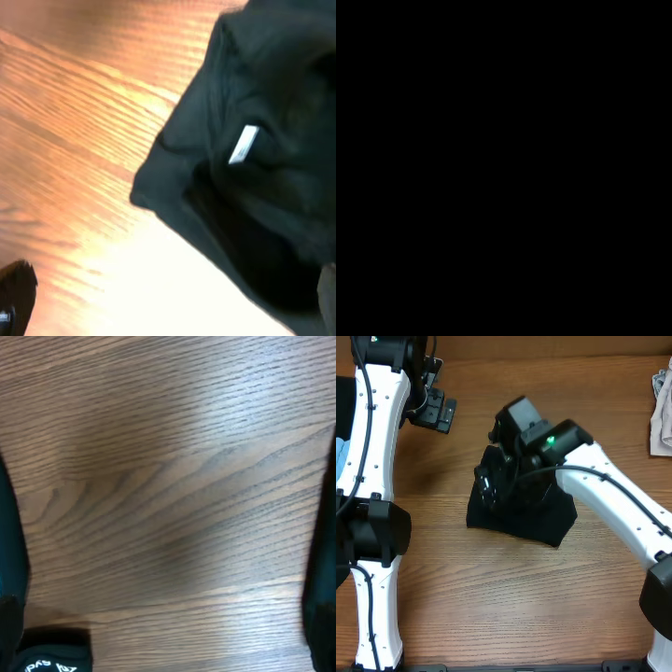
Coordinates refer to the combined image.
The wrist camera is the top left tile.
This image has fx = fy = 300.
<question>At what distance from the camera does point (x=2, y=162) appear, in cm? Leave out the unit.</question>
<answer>31.2</answer>
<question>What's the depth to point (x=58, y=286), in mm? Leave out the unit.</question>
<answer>312</answer>
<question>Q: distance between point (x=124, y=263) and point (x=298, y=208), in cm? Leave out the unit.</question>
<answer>15.9</answer>
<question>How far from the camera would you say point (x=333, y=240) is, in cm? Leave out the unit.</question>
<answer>19.4</answer>
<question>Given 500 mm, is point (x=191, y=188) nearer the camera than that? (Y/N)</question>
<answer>Y.</answer>
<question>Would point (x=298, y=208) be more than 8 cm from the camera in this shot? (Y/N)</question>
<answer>Y.</answer>
